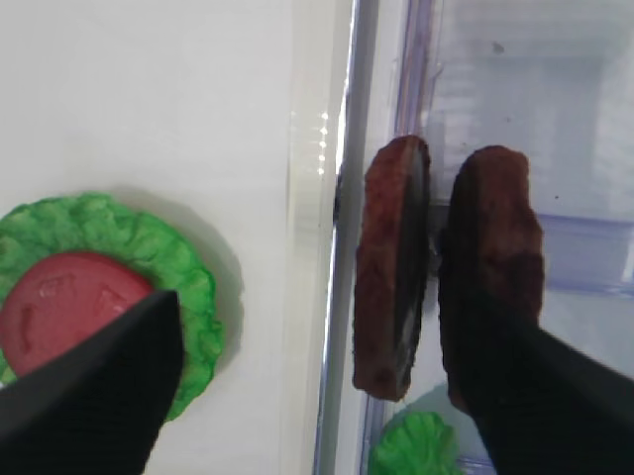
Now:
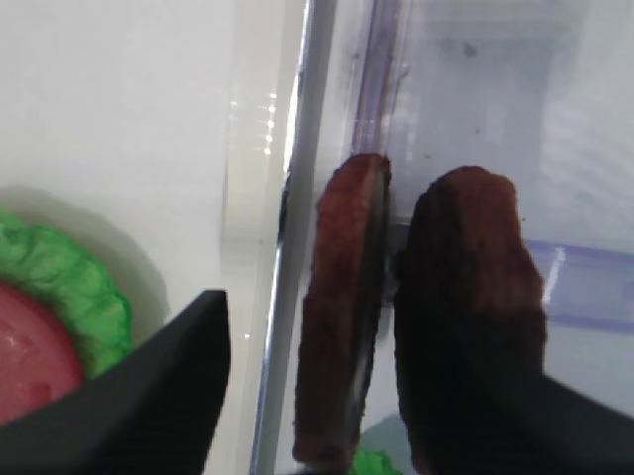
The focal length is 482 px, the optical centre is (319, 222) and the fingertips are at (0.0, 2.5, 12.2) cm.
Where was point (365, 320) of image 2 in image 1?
[409, 271]
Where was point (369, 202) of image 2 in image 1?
[406, 169]
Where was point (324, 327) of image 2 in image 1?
[373, 267]
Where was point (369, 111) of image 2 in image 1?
[410, 107]
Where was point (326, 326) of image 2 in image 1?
[374, 266]
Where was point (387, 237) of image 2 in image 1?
[429, 215]
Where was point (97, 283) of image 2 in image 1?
[187, 260]
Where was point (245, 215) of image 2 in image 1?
[305, 203]
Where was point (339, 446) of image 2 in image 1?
[391, 370]
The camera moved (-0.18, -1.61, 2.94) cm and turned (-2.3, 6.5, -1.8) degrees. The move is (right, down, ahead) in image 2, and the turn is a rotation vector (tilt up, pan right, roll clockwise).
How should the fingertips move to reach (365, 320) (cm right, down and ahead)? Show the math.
Match in image 1: (409, 271)
Lens distortion: small
With the camera's turn undone = (409, 271) rotated by (2.3, -6.5, 1.8) degrees = (352, 253)
Parallax in y = 253 - 320 = -67 px
Pixels from centre = 253 - 222 = 31 px
Depth = (focal length * move down - pixels from centre * move ahead) / parallax = (482 * (-1.61) - 31 * 2.94) / (-67) = (-776.02 - 91.14) / (-67) = -867.16 / (-67) = 12.9 cm
Right of the camera = (x - centre x) * depth / focal length = (365 - 319) * 12.9 / 482 = 1.2 cm
Down from the camera = (y - centre y) * depth / focal length = (320 - 222) * 12.9 / 482 = 2.6 cm
From the fingertips = (right, down, depth) - fingertips = (1.2, 2.6, 12.9) - (0.0, 2.5, 12.2) = (1.2, 0.1, 0.7) cm
Between the fingers? maybe
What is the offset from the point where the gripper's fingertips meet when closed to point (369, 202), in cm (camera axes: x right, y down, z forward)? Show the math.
Match in image 1: (406, 169)
Lens distortion: small
With the camera's turn undone = (406, 169) rotated by (2.3, -6.5, 1.8) degrees = (353, 152)
Parallax in y = 152 - 202 = -50 px
Pixels from centre = 152 - 222 = -70 px
Depth = (focal length * move down - pixels from centre * move ahead) / parallax = (482 * (-1.61) - (-70) * 2.94) / (-50) = (-776.02 - (-205.8)) / (-50) = -570.22 / (-50) = 11.4 cm
Right of the camera = (x - centre x) * depth / focal length = (369 - 319) * 11.4 / 482 = 1.2 cm
Down from the camera = (y - centre y) * depth / focal length = (202 - 222) * 11.4 / 482 = -0.5 cm
From the fingertips = (right, down, depth) - fingertips = (1.2, -0.5, 11.4) - (0.0, 2.5, 12.2) = (1.2, -3.0, -0.8) cm
Between the fingers? no
